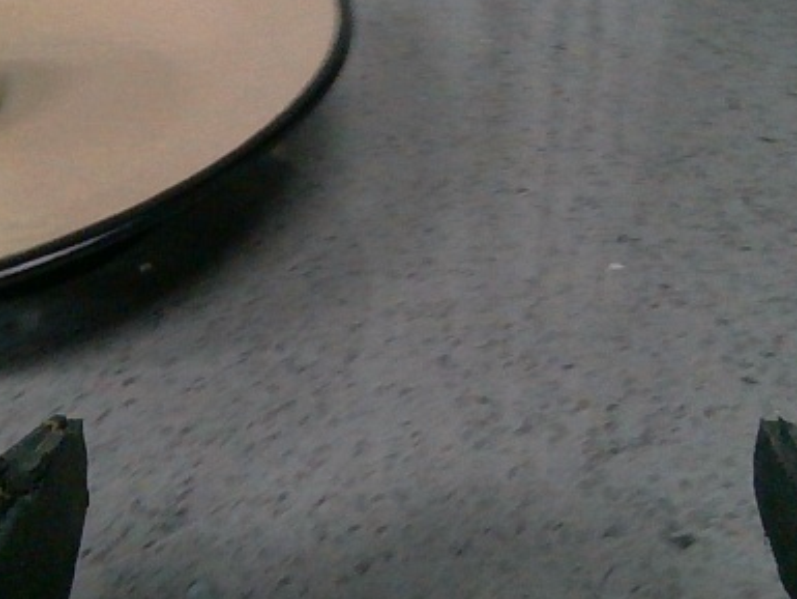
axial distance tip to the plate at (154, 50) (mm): 203
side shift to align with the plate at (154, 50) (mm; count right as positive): -70
